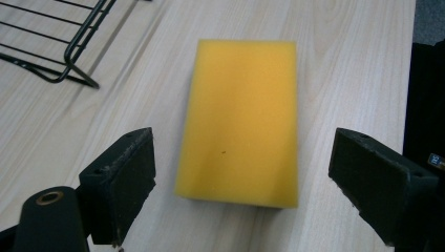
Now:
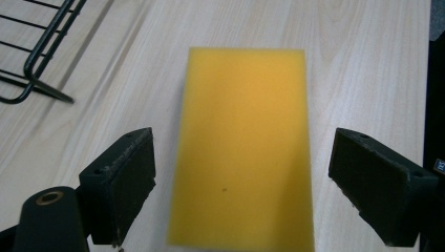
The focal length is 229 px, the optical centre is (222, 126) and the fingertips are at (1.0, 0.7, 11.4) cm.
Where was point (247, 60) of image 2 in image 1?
[246, 50]
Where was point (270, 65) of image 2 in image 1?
[265, 54]
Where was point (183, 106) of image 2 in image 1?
[190, 93]
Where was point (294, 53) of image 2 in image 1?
[286, 44]
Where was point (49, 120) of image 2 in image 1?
[78, 102]
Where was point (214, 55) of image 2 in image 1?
[219, 45]
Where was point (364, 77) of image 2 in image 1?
[353, 68]
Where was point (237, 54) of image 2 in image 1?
[238, 45]
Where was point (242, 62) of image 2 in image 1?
[242, 53]
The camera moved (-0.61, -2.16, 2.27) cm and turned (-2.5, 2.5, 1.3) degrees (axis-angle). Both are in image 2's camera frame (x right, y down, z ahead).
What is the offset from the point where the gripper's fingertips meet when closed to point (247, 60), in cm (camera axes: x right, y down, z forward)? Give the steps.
Match in image 1: (246, 50)
Lens distortion: small
Without the rotation = (246, 50) rotated by (2.5, -2.5, -1.3) degrees = (234, 39)
Parallax in y = 39 − 60 = -21 px
Pixels from centre = 39 − 126 = -87 px
Depth = (focal length × move down − pixels from centre × move ahead) ÷ parallax = (229 × (-2.16) − (-87) × 2.27) ÷ (-21) = (-494.64 − (-197.49)) ÷ (-21) = -297.15 ÷ (-21) = 14.1 cm
Right of the camera = (x − centre x) × depth ÷ focal length = (247 − 222) × 14.1 ÷ 229 = 1.5 cm
Down from the camera = (y − centre y) × depth ÷ focal length = (60 − 126) × 14.1 ÷ 229 = -4.1 cm
From the fingertips = (right, down, depth) − fingertips = (1.5, -4.1, 14.1) − (1.0, 0.7, 11.4) = (0.5, -4.8, 2.7) cm
If I closed now, would that point be between the fingertips? no
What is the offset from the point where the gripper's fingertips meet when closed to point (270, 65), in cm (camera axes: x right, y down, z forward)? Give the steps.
Match in image 1: (265, 54)
Lens distortion: small
Without the rotation = (265, 54) rotated by (2.5, -2.5, -1.3) degrees = (254, 43)
Parallax in y = 43 − 65 = -22 px
Pixels from centre = 43 − 126 = -83 px
Depth = (focal length × move down − pixels from centre × move ahead) ÷ parallax = (229 × (-2.16) − (-83) × 2.27) ÷ (-22) = (-494.64 − (-188.41)) ÷ (-22) = -306.23 ÷ (-22) = 13.9 cm
Right of the camera = (x − centre x) × depth ÷ focal length = (270 − 222) × 13.9 ÷ 229 = 2.9 cm
Down from the camera = (y − centre y) × depth ÷ focal length = (65 − 126) × 13.9 ÷ 229 = -3.7 cm
From the fingertips = (right, down, depth) − fingertips = (2.9, -3.7, 13.9) − (1.0, 0.7, 11.4) = (1.9, -4.4, 2.5) cm
If I closed now, would that point be between the fingertips? no
